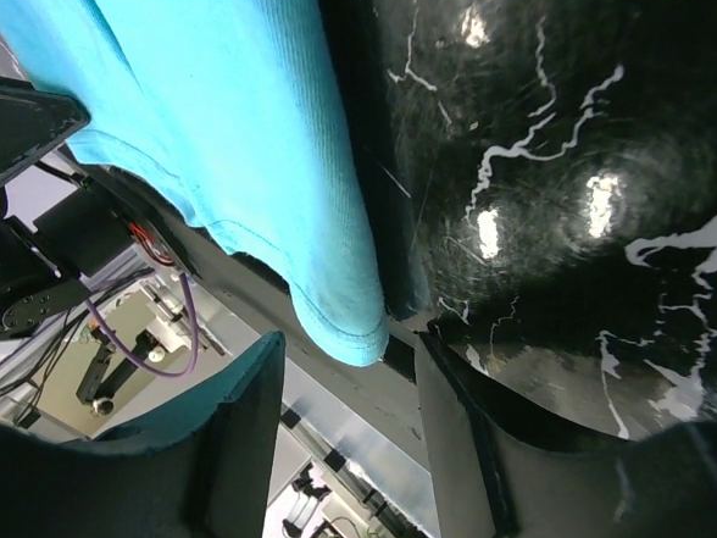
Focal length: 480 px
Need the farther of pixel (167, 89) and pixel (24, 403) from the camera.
Pixel (24, 403).

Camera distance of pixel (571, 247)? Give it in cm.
7.9 cm.

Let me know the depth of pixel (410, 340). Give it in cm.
16.5 cm.

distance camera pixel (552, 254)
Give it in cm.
8.3 cm.

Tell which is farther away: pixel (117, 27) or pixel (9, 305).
Pixel (9, 305).

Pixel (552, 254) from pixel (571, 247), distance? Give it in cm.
0.5 cm.

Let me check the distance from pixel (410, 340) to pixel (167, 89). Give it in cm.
11.1 cm.

